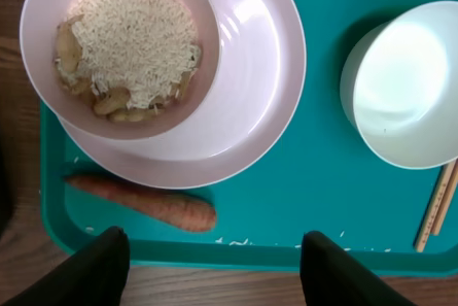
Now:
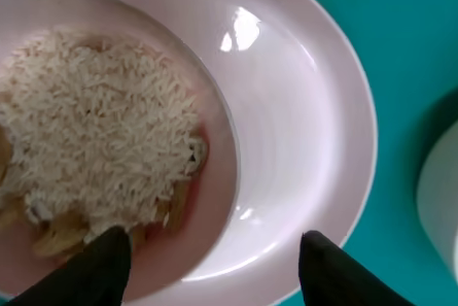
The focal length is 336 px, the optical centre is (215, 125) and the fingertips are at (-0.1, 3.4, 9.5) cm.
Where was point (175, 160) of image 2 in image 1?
[182, 58]
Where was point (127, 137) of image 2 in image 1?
[152, 43]
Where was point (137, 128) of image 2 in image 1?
[158, 37]
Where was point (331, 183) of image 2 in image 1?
[282, 83]
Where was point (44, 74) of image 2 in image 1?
[102, 4]
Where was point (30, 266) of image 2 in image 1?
[93, 119]
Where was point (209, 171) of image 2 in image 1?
[202, 66]
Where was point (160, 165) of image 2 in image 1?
[172, 61]
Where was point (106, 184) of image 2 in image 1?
[140, 71]
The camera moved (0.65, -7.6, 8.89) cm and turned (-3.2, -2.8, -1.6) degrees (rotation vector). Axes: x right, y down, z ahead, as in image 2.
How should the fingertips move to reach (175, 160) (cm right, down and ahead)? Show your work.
In image 1: (182, 58)
Lens distortion: small
With the camera's turn undone = (182, 58) rotated by (3.2, 2.8, 1.6) degrees = (200, 38)
Shift in y = 38 − 160 = -122 px
Pixels from centre = 38 − 125 = -87 px
Depth = (focal length × move down − pixels from centre × move ahead) ÷ shift = (336 × (-7.6) − (-87) × 8.89) ÷ (-122) = (-2553.6 − (-773.43)) ÷ (-122) = -1780.17 ÷ (-122) = 14.6 cm
Right of the camera = (x − centre x) × depth ÷ focal length = (175 − 215) × 14.6 ÷ 336 = -1.7 cm
Down from the camera = (y − centre y) × depth ÷ focal length = (160 − 125) × 14.6 ÷ 336 = 1.5 cm
Offset = (right, down, depth) − fingertips = (-1.7, 1.5, 14.6) − (-0.1, 3.4, 9.5) = (-1.6, -1.9, 5.1) cm
Would closing now pinch that exact spot? no
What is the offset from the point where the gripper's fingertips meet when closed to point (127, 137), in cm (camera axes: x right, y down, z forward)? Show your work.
In image 1: (152, 43)
Lens distortion: small
With the camera's turn undone = (152, 43) rotated by (3.2, 2.8, 1.6) degrees = (171, 22)
Shift in y = 22 − 137 = -115 px
Pixels from centre = 22 − 125 = -103 px
Depth = (focal length × move down − pixels from centre × move ahead) ÷ shift = (336 × (-7.6) − (-103) × 8.89) ÷ (-115) = (-2553.6 − (-915.67)) ÷ (-115) = -1637.93 ÷ (-115) = 14.2 cm
Right of the camera = (x − centre x) × depth ÷ focal length = (127 − 215) × 14.2 ÷ 336 = -3.7 cm
Down from the camera = (y − centre y) × depth ÷ focal length = (137 − 125) × 14.2 ÷ 336 = 0.5 cm
Offset = (right, down, depth) − fingertips = (-3.7, 0.5, 14.2) − (-0.1, 3.4, 9.5) = (-3.6, -2.9, 4.7) cm
Would closing now pinch that exact spot? no
